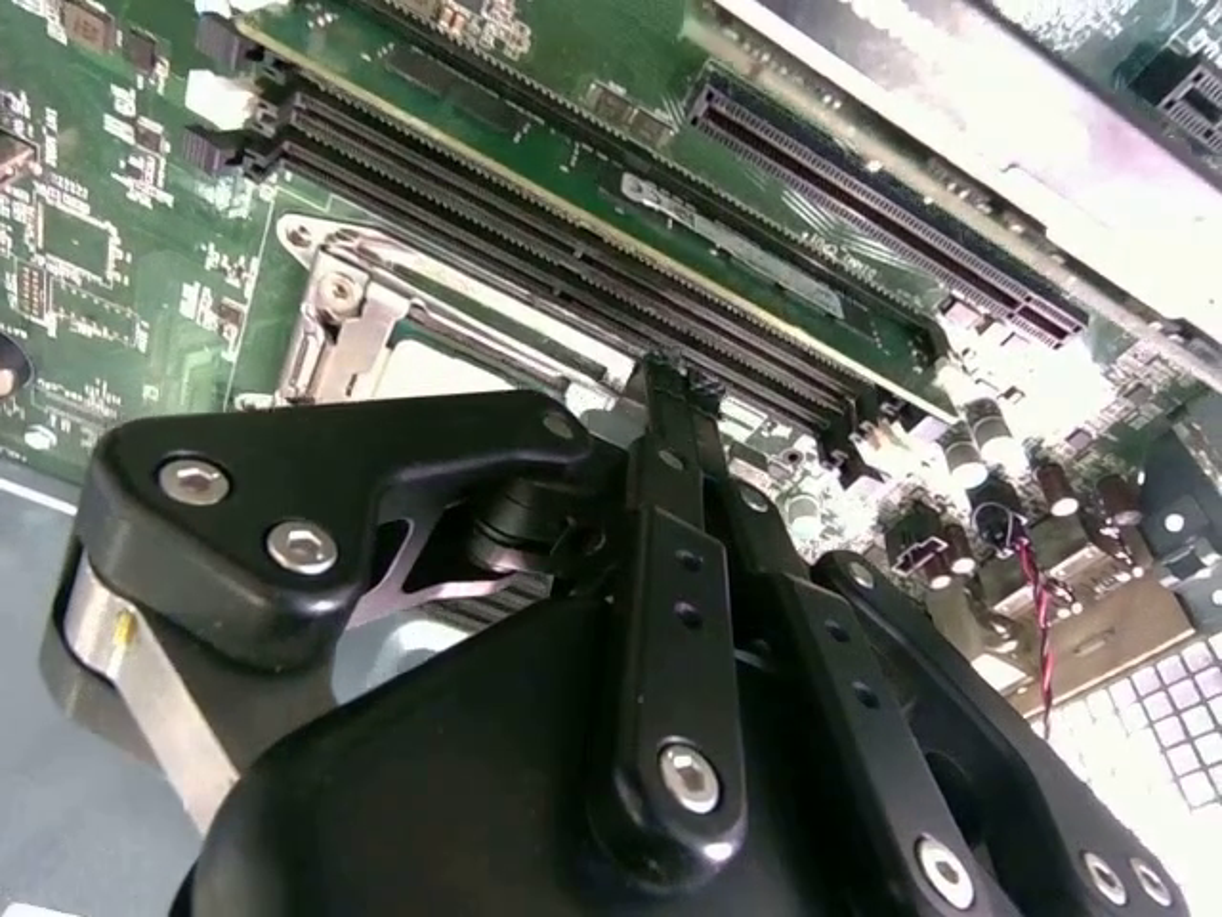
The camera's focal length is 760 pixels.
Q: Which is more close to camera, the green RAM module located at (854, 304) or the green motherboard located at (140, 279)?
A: The green RAM module
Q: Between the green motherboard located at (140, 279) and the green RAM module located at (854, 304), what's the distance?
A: Approx. 6.3 inches
